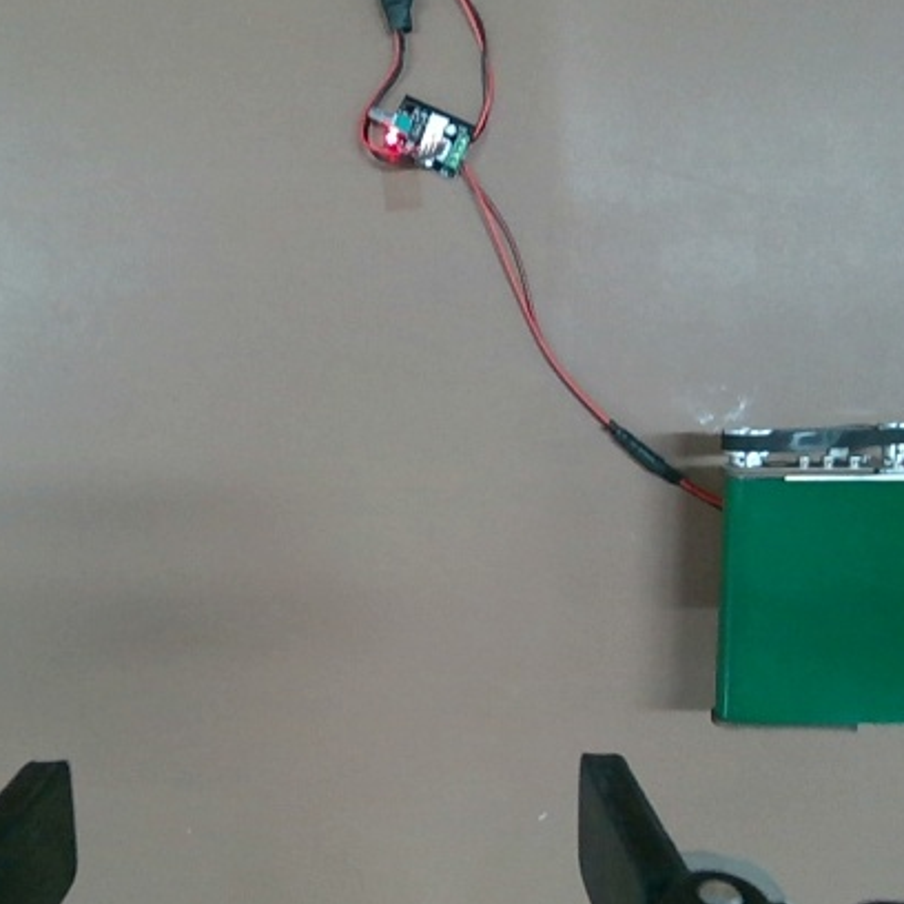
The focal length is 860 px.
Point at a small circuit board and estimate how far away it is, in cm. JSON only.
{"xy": [426, 134], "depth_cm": 53.1}
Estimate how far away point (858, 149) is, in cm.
52.8
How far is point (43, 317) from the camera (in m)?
0.569
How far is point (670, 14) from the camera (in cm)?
52.4
